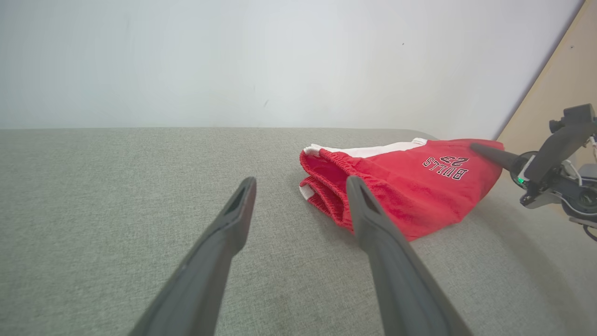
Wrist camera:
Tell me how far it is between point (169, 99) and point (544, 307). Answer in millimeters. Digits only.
672
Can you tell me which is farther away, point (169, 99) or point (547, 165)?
point (169, 99)
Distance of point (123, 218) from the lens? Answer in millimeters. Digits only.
192
